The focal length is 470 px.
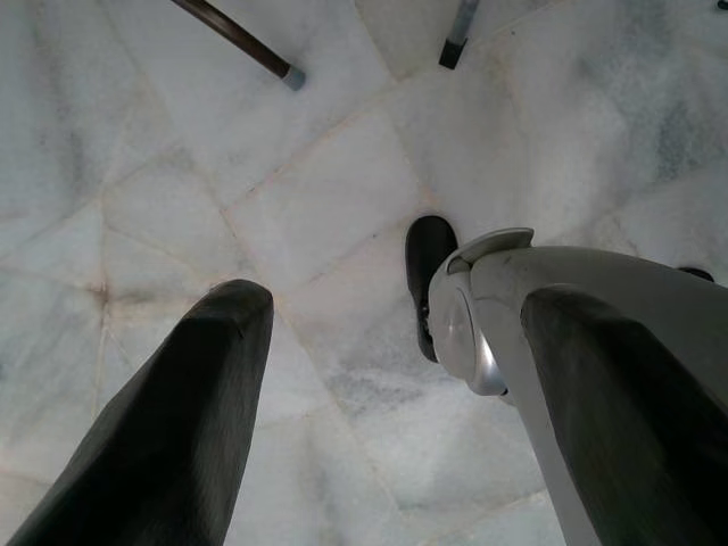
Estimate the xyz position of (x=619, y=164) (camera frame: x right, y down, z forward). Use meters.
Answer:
(0.327, -0.137, 0.587)

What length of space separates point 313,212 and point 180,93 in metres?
0.239

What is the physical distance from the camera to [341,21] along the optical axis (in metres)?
0.585

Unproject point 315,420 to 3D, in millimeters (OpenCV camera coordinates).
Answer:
(-74, 218, 659)

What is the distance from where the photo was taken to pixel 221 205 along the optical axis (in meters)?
0.629

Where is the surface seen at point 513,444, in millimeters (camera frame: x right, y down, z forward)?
(206, 245, 638)

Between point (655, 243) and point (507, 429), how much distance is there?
31.8 centimetres

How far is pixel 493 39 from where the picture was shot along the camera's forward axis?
57.7 centimetres

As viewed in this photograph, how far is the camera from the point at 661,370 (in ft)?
0.213

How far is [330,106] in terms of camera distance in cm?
60.1

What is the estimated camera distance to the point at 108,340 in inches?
26.29

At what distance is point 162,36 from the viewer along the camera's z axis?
1.977 ft

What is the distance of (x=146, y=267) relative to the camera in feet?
2.128

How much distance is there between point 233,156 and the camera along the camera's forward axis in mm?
619

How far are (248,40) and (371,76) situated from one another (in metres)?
0.159

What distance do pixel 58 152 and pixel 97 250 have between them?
0.475 feet

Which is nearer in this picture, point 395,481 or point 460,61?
point 460,61

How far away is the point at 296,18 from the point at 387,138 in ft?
0.631

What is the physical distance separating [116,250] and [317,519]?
1.613 ft
